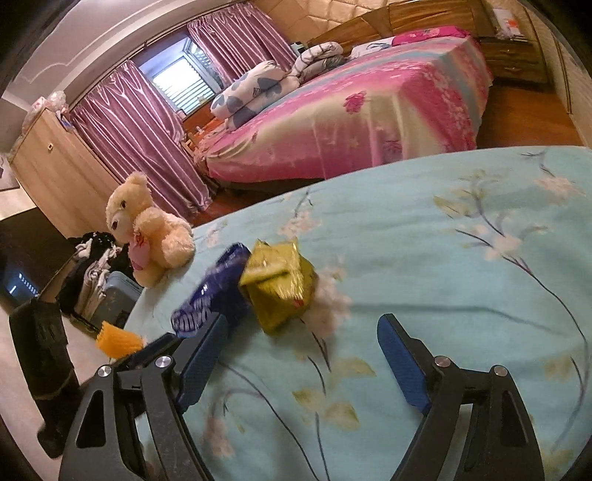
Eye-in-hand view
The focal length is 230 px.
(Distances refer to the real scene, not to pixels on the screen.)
The spot at (383,332) lies at a distance from the spot at (435,145) of about 45.5cm.
The spot at (348,374) lies at a distance from the spot at (133,127) of about 230.7cm.
The spot at (464,342) lies at a distance from the spot at (112,255) of about 153.7cm.
Between the spot at (133,127) and the spot at (348,374), the one closer to the camera is the spot at (348,374).
When the spot at (217,324) and the spot at (435,145) are compared by distance to the camera, the closer is the spot at (217,324).
